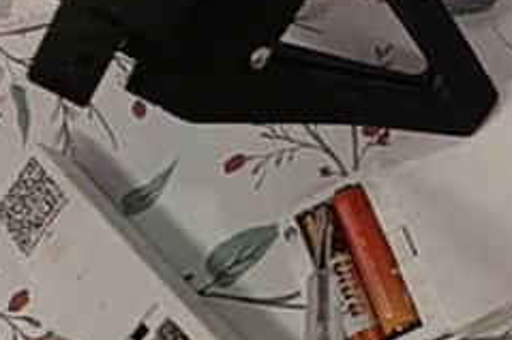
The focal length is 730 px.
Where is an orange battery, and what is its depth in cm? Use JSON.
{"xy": [371, 253], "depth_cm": 19.2}
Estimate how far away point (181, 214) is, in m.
0.238
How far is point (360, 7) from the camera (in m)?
0.228
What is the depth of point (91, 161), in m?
0.259
